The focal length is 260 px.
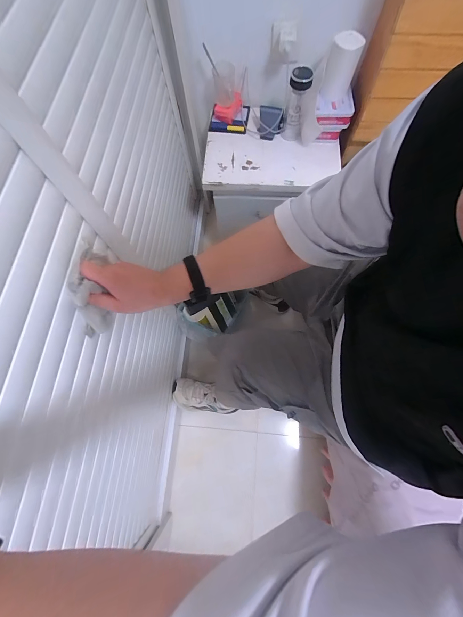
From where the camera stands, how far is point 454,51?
2.172ft

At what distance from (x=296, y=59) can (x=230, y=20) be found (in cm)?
23.0

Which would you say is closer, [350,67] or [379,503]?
[379,503]

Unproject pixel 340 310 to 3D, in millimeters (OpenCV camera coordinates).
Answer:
(248, 4, 589)

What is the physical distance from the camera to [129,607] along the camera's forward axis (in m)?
0.111

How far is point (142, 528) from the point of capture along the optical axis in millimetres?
779

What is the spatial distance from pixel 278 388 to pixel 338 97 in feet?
2.840

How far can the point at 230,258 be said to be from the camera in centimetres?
42.3

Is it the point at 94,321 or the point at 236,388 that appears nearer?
the point at 94,321

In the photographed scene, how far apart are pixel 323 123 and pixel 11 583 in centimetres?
106.7

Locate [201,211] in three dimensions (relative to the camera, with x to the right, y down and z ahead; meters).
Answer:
(-0.159, -0.509, 1.349)

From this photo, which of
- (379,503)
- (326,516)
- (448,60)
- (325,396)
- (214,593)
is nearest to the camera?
(214,593)

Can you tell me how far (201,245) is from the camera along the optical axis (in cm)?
138.7

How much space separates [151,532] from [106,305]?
0.810 meters

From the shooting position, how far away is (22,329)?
1.029ft

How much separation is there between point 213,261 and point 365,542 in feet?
1.186

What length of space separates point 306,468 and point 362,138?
1185 millimetres

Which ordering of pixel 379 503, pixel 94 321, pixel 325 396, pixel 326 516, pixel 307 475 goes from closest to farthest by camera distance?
pixel 94 321 < pixel 325 396 < pixel 379 503 < pixel 326 516 < pixel 307 475

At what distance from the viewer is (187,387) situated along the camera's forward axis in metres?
0.975

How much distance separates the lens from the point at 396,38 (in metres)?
0.625

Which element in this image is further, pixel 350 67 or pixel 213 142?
pixel 213 142

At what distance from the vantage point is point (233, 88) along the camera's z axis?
87.6 centimetres

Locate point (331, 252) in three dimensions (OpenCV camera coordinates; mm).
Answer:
(146, -82, 377)
